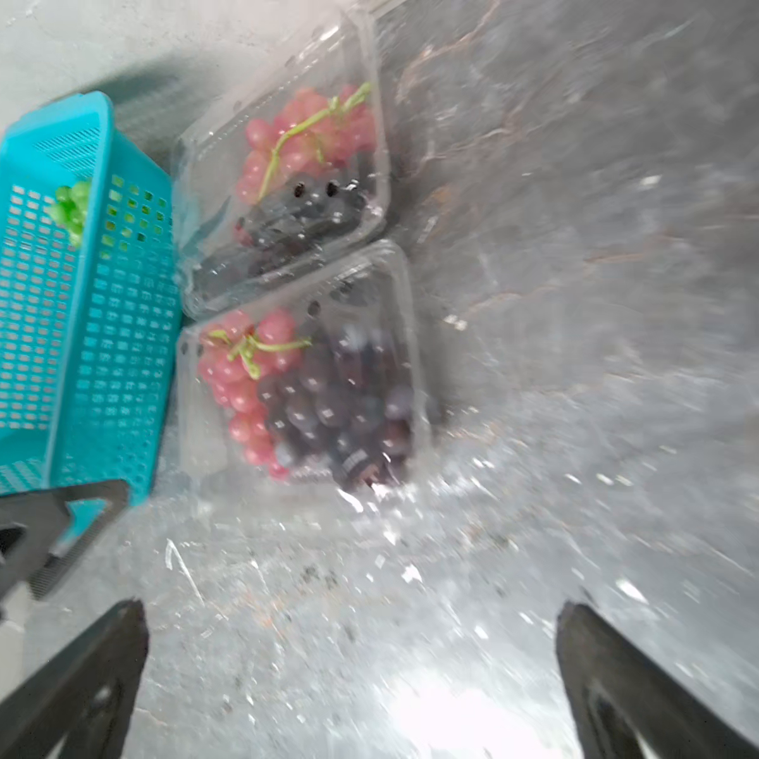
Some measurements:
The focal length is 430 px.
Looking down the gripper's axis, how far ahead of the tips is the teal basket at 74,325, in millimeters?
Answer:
~232 millimeters
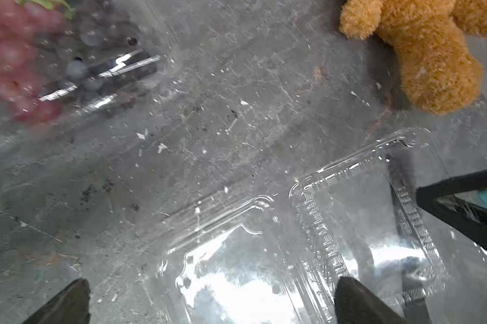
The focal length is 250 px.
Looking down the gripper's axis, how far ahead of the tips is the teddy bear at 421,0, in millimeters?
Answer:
~297 millimeters
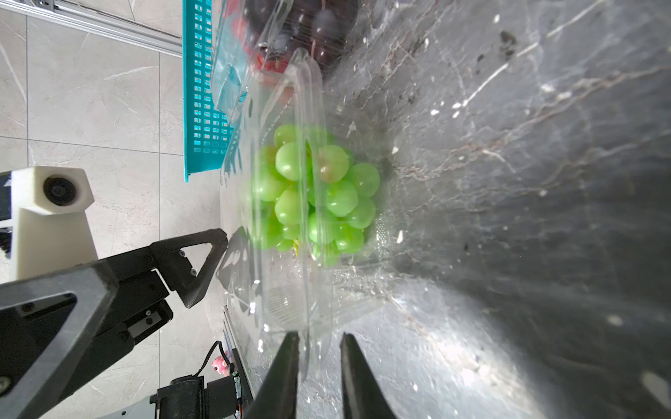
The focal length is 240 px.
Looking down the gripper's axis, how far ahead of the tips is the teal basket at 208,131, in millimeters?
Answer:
~322 millimeters
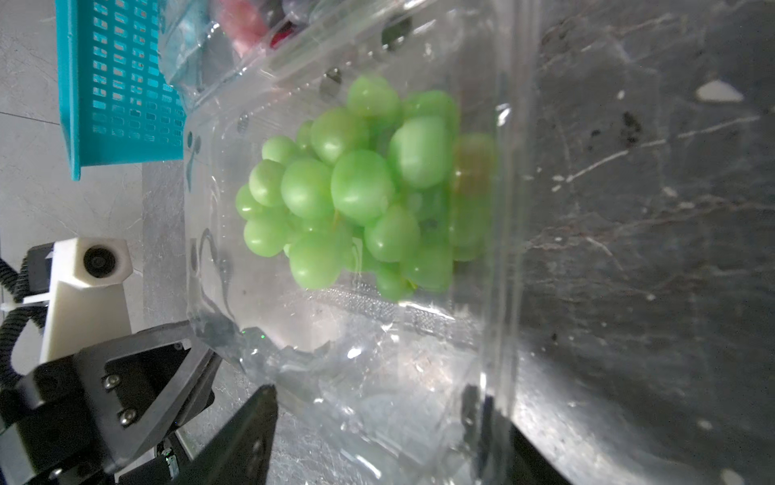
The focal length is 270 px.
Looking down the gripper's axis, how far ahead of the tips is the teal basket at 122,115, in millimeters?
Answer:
~229 millimeters
